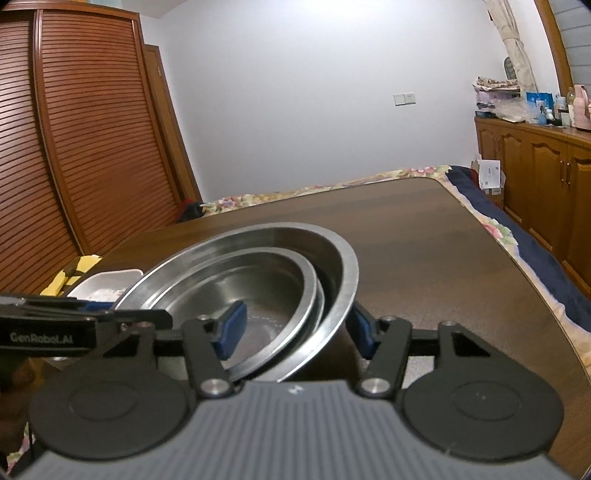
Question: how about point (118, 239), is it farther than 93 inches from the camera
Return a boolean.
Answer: false

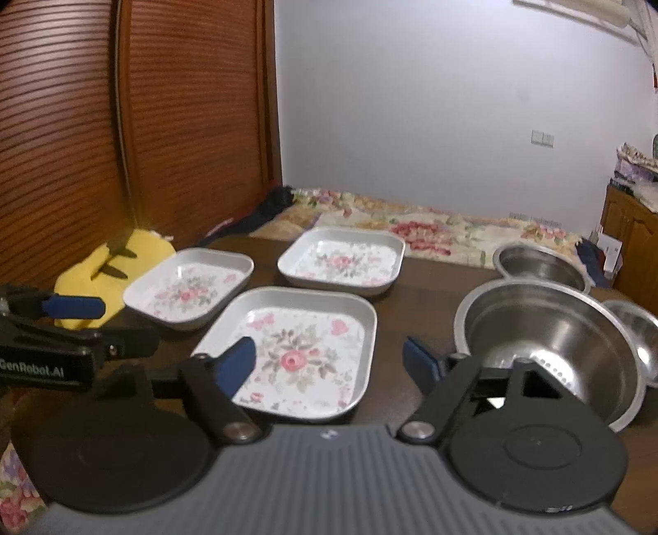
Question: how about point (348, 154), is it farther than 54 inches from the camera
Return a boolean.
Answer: true

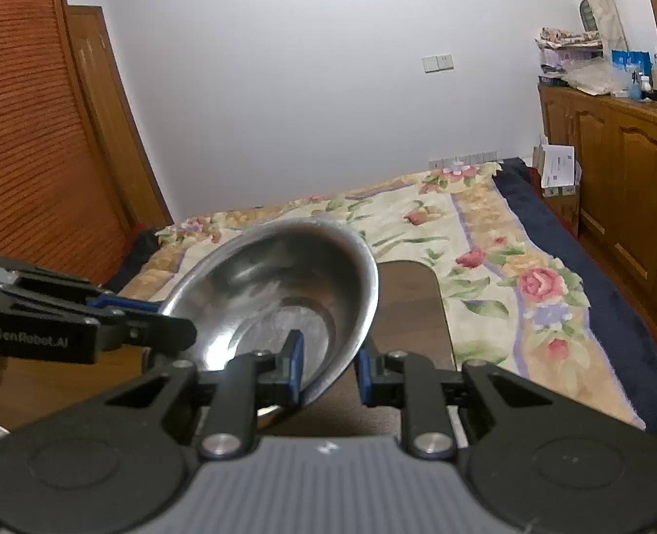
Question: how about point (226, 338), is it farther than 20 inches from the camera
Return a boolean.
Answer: false

